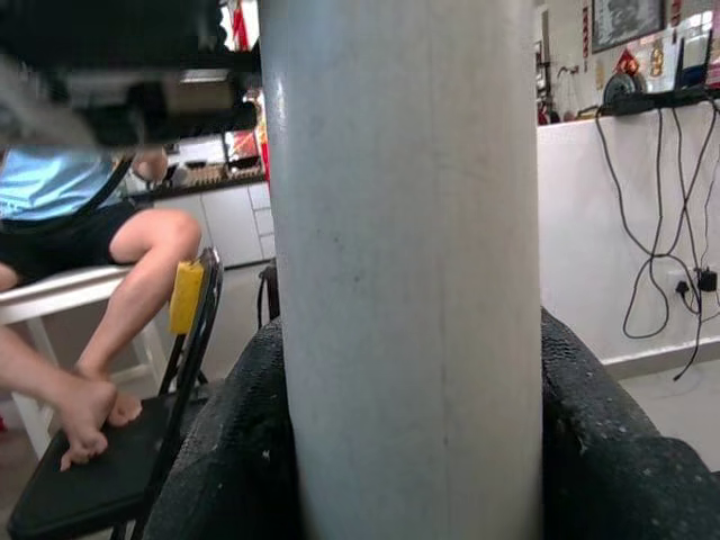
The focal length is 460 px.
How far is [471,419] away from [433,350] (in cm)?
1.0

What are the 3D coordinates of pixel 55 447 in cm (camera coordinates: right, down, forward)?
(-62.3, 37.6, 90.8)

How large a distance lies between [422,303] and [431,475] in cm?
2.1

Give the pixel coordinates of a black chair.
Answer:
[170,383]

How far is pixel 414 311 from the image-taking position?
5.4 centimetres

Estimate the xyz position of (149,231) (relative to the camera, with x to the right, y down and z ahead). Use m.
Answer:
(-0.478, -0.070, 1.009)

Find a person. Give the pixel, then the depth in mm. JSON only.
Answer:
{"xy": [111, 258], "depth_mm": 1054}

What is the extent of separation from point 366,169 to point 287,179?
0.01 metres

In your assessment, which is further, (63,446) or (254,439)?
(63,446)

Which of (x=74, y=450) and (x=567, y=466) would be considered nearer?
(x=567, y=466)

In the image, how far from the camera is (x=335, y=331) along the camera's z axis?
0.181ft

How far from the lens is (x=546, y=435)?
62 mm

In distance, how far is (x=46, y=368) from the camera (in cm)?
89.1

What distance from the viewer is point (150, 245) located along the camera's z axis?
1009 mm

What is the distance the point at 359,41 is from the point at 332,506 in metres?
0.06

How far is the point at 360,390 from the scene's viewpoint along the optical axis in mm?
55

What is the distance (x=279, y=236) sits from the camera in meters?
0.06

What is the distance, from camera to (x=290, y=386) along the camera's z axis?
0.06m
